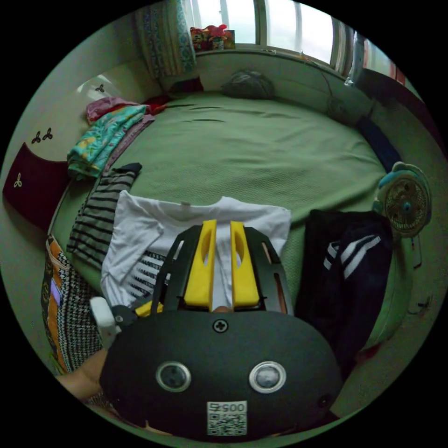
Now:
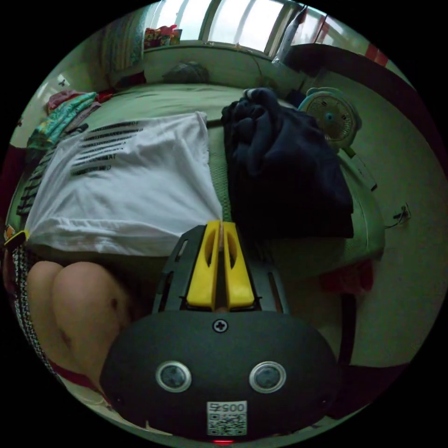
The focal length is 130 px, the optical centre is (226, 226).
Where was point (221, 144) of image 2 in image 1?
[298, 267]
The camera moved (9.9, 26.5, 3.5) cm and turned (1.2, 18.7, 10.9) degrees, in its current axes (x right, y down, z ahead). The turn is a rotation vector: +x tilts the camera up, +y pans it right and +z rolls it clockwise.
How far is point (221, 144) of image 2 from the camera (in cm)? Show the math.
Match in image 1: (298, 267)
Lens distortion: too large to triangulate
Depth ≈ 27.1 cm
